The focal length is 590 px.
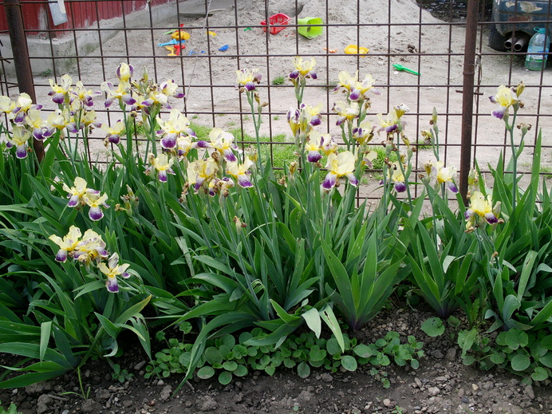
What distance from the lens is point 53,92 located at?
2589mm

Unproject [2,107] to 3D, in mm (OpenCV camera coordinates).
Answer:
(-1183, -432, 2550)

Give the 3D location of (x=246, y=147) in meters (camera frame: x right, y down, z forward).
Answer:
(-0.24, -0.47, 4.63)

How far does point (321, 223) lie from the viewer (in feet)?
7.42

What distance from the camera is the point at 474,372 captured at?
84.1 inches

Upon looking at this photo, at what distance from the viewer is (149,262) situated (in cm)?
236

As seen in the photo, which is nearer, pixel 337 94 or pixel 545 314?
pixel 545 314

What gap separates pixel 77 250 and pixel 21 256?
2.47 feet

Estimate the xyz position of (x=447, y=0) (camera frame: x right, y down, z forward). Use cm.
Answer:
(354, -425, 1212)

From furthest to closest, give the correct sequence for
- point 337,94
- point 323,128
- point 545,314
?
point 337,94 > point 323,128 > point 545,314

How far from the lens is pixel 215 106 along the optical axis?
649 centimetres

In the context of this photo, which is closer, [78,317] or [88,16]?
[78,317]

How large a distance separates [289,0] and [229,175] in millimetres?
9920

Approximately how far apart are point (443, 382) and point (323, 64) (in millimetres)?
7040

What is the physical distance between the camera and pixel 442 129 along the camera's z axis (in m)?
5.54

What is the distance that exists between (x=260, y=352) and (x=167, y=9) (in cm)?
1035

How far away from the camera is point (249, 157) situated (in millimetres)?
2218

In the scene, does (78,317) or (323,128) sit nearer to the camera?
(78,317)

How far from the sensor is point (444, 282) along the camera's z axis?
88.1 inches

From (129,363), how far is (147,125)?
96cm

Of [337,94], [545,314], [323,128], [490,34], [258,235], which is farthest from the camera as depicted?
[490,34]

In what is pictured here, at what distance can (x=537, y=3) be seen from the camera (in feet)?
21.5

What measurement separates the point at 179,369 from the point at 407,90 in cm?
561
